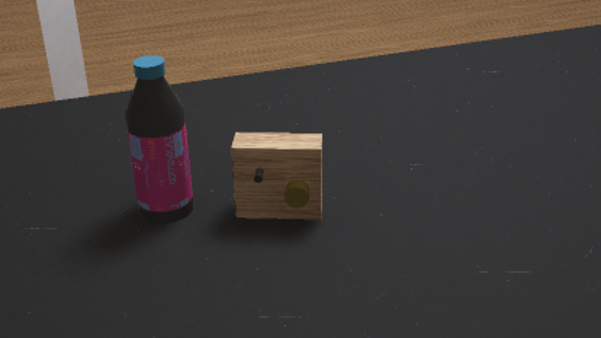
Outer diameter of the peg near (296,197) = 25 mm
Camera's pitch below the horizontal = 30 deg
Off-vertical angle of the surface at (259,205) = 0 deg
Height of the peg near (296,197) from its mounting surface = 16 mm
